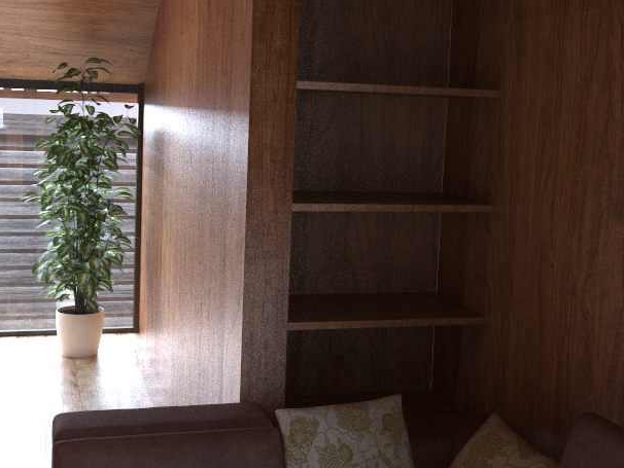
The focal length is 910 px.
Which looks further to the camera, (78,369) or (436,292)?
(78,369)

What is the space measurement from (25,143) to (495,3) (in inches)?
133

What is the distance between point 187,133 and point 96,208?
142 cm

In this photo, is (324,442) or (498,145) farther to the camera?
(498,145)

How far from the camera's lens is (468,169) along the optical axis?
321 cm

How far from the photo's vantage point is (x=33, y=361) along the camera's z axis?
16.6ft

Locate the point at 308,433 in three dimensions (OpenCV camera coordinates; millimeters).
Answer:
(-10, 559, 2581)

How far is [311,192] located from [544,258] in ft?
2.84

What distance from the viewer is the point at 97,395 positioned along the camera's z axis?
454 cm

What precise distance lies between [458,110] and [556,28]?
0.67 m

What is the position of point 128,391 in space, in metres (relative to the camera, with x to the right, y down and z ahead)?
(-0.93, 0.79, 4.62)

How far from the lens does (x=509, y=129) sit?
2.93 m

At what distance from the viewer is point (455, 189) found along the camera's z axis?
331 centimetres

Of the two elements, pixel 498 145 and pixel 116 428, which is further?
pixel 498 145

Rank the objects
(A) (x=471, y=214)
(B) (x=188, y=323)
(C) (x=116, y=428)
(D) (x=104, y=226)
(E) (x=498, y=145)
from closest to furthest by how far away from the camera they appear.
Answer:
1. (C) (x=116, y=428)
2. (E) (x=498, y=145)
3. (A) (x=471, y=214)
4. (B) (x=188, y=323)
5. (D) (x=104, y=226)

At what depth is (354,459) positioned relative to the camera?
256 centimetres

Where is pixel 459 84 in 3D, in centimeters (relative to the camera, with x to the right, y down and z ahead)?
(53, -54, 327)

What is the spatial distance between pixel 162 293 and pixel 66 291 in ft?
3.99

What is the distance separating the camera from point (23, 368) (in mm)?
4930

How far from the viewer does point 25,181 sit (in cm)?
548

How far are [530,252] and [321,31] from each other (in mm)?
1077

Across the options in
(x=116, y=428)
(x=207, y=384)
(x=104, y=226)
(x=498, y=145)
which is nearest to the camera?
(x=116, y=428)

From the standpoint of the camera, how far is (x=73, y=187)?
4895mm
